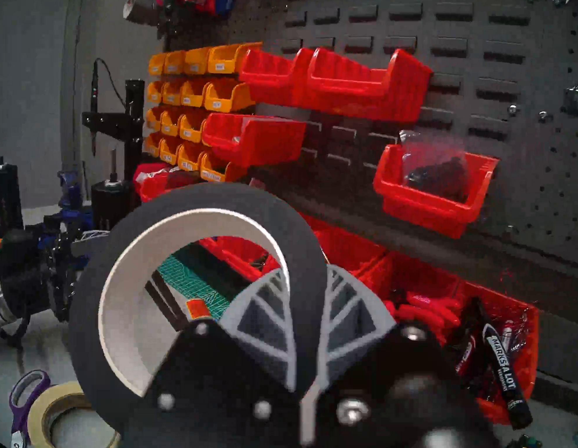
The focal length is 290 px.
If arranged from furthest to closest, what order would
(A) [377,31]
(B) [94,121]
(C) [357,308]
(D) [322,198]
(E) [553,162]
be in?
(B) [94,121] → (D) [322,198] → (A) [377,31] → (E) [553,162] → (C) [357,308]

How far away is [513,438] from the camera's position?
0.29m

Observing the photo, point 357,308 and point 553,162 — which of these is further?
point 553,162

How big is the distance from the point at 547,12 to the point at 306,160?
432 mm

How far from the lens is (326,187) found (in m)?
0.52

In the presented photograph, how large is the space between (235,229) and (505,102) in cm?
38.0

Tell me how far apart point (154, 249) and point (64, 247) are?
1.134ft

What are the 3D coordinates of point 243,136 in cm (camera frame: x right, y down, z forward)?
(-6.8, -12.9, 41.2)

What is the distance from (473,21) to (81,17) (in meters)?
2.55

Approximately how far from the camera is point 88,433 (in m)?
0.26

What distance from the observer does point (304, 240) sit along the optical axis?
12.2 cm

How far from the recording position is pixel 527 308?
1.002ft

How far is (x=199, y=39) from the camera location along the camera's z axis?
0.69 metres

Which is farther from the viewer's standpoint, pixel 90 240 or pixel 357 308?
pixel 90 240

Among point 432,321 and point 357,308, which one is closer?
point 357,308

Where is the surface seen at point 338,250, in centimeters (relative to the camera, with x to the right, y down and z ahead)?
(8.2, 4.6, 47.5)

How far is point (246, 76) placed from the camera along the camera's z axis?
377 millimetres

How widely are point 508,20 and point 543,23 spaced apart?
1.79 inches

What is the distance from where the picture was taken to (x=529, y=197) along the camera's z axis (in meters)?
0.31

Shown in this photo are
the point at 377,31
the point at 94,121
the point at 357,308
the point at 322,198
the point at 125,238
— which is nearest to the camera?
the point at 357,308

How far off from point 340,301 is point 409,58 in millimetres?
292

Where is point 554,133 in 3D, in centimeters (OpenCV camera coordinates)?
(32.3, -10.5, 27.8)

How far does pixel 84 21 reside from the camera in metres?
1.67
